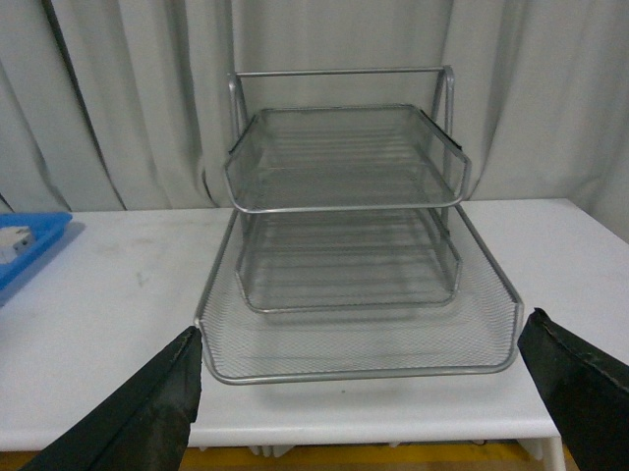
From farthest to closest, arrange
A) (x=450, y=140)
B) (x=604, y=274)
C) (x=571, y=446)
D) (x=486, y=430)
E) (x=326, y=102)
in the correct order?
(x=326, y=102)
(x=604, y=274)
(x=450, y=140)
(x=486, y=430)
(x=571, y=446)

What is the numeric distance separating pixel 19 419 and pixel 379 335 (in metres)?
0.38

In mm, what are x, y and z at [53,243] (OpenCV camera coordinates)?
(-434, 6, 644)

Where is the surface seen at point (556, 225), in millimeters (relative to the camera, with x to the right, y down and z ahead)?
(408, -26, 655)

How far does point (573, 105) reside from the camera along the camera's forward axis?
629 mm

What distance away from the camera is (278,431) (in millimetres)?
358

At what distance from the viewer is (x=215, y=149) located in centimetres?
66.6

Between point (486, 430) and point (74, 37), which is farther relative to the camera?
point (74, 37)

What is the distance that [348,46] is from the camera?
591 millimetres

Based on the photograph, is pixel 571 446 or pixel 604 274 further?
pixel 604 274

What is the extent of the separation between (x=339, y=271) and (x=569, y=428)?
18.84 inches

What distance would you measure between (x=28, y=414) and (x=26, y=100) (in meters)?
0.49

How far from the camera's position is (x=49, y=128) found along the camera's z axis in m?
0.64

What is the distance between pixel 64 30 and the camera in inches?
22.05

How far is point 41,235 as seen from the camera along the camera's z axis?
668mm

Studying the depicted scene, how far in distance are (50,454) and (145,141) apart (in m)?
0.68

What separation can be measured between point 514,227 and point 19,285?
0.77 m

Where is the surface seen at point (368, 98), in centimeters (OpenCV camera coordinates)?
(8.6, -23.1, 63.4)

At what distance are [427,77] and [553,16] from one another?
0.593ft

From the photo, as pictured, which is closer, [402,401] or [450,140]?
[402,401]

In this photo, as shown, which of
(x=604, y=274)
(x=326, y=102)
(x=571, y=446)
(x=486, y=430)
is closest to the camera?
(x=571, y=446)

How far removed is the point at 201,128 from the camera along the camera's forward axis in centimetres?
64.1

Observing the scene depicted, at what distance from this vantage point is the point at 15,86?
608mm
